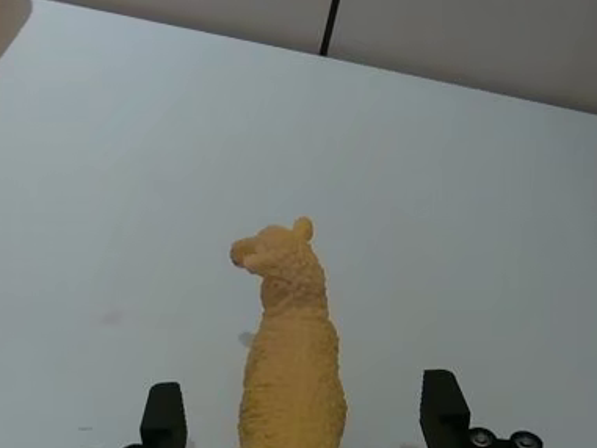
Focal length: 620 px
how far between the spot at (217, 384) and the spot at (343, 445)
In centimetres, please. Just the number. 4.8
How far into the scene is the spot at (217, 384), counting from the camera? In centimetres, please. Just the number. 21.0
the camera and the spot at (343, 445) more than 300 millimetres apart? no
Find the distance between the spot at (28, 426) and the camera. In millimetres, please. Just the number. 185
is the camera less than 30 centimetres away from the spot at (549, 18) no
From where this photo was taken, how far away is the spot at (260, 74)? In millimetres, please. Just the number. 353
